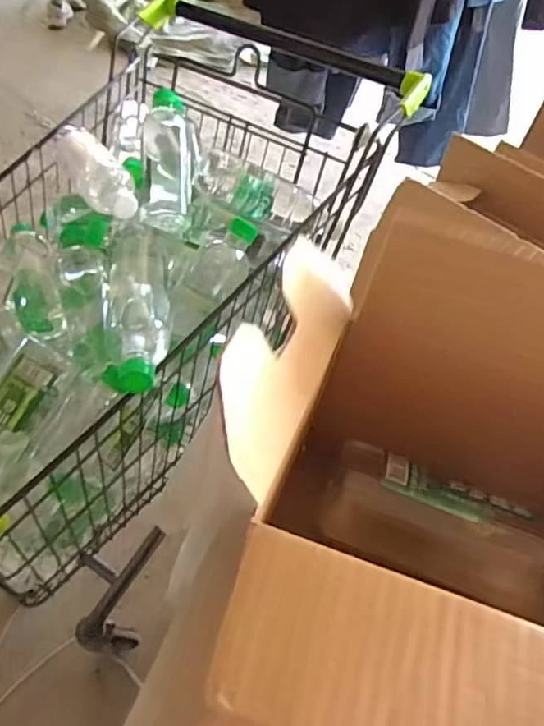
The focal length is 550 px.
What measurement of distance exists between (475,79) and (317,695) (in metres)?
1.816

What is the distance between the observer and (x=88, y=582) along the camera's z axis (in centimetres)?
120.5

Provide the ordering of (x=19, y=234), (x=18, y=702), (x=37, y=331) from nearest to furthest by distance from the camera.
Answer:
1. (x=37, y=331)
2. (x=19, y=234)
3. (x=18, y=702)

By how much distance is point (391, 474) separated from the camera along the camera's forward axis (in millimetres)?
353

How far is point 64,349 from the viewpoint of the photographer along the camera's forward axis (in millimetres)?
651

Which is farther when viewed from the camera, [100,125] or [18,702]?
[18,702]

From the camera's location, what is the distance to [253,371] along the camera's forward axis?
0.723ft

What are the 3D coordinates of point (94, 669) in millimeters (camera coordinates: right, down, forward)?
(-335, 571, 1083)

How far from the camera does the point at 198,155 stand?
0.786 metres

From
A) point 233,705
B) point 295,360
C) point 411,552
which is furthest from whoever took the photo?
point 411,552

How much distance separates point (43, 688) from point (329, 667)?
111.5 cm

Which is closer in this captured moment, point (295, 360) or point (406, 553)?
point (295, 360)

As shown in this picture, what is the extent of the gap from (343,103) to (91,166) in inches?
53.62

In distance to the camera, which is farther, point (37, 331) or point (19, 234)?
point (19, 234)

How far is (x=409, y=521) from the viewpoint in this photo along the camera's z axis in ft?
1.347

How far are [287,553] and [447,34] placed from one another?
1.618m

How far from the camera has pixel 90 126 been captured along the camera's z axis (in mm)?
796

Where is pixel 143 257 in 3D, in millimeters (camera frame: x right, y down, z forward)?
(-148, -122, 620)

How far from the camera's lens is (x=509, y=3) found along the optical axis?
1.475 m

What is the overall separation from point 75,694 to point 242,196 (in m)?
0.976

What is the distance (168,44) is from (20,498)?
8.422 ft

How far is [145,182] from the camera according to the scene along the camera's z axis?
680 millimetres

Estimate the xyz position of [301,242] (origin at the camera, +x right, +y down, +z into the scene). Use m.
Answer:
(0.013, -0.055, 0.248)
